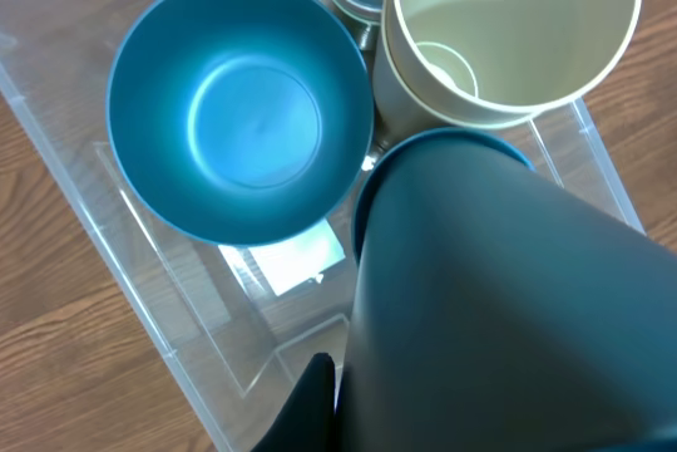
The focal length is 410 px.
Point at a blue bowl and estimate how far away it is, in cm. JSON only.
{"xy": [241, 107], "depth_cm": 31.8}
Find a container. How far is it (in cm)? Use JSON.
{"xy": [245, 308], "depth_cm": 36.6}
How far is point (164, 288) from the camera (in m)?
0.26
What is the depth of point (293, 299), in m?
0.37
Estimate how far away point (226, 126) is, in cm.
31.9
